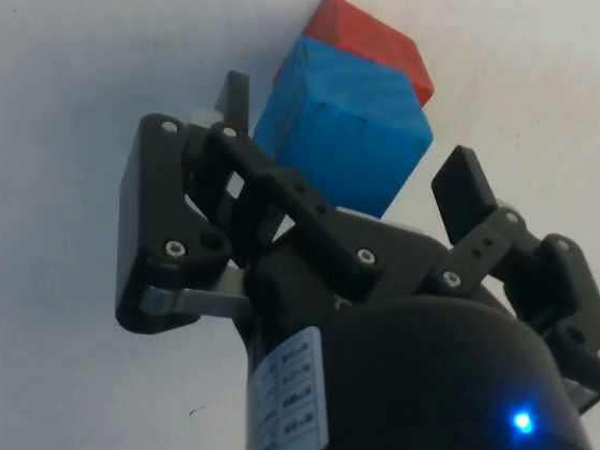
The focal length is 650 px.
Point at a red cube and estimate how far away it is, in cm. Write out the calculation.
Position in the image: (338, 23)
Endpoints: (315, 12), (431, 80)
Apparent span = sqrt((431 - 315)^2 + (80 - 12)^2) = 134 px
Actual span: about 6.1 cm
Depth = focal length * actual span / apparent span = 650 * 6.1 / 134 = 29.6 cm
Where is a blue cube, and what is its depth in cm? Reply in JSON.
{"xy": [343, 119], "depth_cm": 21.2}
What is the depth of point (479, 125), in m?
0.343
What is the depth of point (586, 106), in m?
0.339
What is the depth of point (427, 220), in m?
0.384
